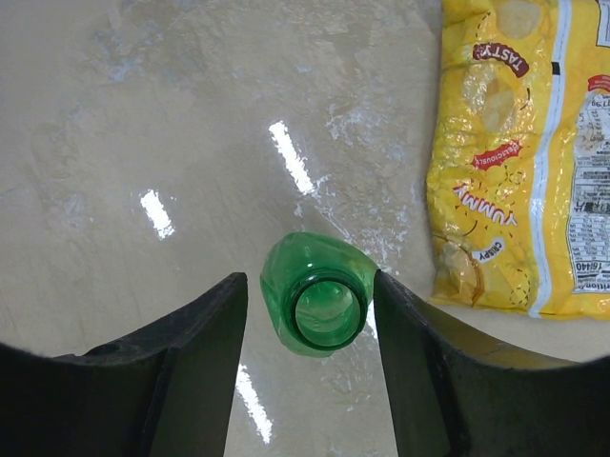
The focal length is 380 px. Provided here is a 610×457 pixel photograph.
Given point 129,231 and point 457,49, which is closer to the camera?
point 457,49

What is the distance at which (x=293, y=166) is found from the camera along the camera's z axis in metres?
0.284

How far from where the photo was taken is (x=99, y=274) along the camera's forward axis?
280 millimetres

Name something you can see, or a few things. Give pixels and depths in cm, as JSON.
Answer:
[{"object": "green bottle", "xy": [285, 286], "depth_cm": 13.9}, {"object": "beige table", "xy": [115, 113], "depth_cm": 28.4}, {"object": "yellow snack packet", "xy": [518, 161], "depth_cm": 26.5}]

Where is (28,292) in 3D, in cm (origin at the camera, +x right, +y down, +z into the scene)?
(-21.4, 4.4, 27.9)

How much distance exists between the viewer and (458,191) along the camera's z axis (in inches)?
10.66

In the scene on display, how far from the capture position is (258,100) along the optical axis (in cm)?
28.5

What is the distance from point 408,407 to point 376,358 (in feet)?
0.631

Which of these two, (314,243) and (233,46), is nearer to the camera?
(314,243)

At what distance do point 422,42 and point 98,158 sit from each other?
0.264 meters

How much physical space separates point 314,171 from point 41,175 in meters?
0.207

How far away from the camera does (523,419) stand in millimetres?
50

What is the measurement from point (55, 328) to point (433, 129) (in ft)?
1.060

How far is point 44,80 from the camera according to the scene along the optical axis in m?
0.284

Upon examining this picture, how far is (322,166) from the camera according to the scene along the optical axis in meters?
0.284

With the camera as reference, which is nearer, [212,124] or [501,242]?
[501,242]

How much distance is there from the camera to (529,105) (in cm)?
25.4

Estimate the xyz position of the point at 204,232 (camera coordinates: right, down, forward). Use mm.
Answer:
(-81, -1, 282)
